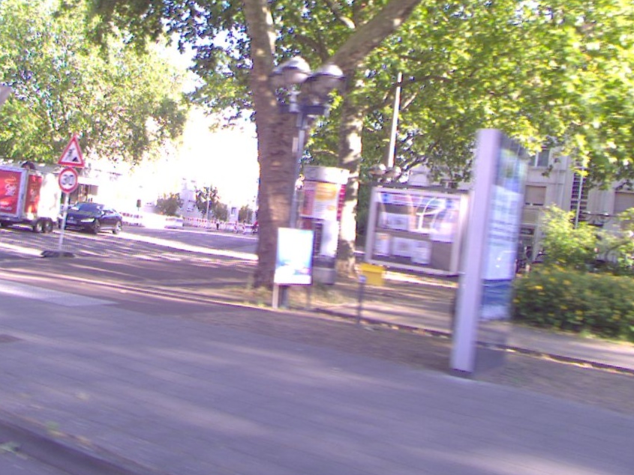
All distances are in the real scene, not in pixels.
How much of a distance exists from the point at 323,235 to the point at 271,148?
13.6ft

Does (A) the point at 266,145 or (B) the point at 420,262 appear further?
(A) the point at 266,145

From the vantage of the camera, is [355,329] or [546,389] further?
[355,329]

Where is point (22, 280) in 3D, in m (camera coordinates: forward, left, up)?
(11.75, 4.81, -0.68)

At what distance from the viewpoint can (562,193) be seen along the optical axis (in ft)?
194

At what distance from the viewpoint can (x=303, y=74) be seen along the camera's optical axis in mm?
11588

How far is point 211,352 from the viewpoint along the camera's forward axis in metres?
7.23

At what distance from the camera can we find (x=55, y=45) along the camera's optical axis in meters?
55.0

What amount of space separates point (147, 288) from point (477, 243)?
7.61 metres

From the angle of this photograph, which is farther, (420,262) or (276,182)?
(276,182)

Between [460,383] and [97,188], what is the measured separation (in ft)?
209

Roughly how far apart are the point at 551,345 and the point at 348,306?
131 inches

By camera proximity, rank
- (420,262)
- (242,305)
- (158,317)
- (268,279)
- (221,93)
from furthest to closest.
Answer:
(221,93), (268,279), (242,305), (420,262), (158,317)

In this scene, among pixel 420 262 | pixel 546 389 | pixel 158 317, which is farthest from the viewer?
pixel 420 262

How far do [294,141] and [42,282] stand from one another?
17.6 feet

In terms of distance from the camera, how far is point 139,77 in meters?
54.7

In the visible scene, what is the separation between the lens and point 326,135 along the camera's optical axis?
45.0 metres

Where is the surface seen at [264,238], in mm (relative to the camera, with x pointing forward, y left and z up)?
(14070, 1015, -19)

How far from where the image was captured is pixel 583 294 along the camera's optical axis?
1292 cm

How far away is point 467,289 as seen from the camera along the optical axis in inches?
292

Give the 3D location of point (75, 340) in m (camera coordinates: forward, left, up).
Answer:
(7.06, 2.36, -0.97)

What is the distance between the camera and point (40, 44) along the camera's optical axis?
172 ft

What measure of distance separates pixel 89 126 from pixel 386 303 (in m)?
50.0
